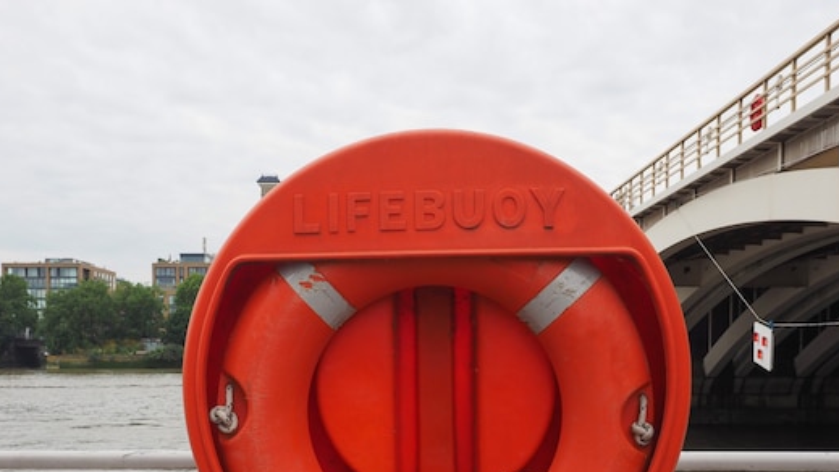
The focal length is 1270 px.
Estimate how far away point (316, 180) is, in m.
2.12
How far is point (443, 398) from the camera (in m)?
2.31
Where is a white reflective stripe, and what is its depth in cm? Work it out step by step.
Position in the image: (558, 295)
Endpoints: (526, 324), (592, 265)
Size in pixels = sqrt((592 - 526)^2 + (324 - 265)^2) = 89 px
Actual size: about 14.8 cm
Distance = focal length * actual size / size in pixels = 1270 * 14.8 / 89 = 211.2 cm
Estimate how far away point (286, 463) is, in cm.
217.3
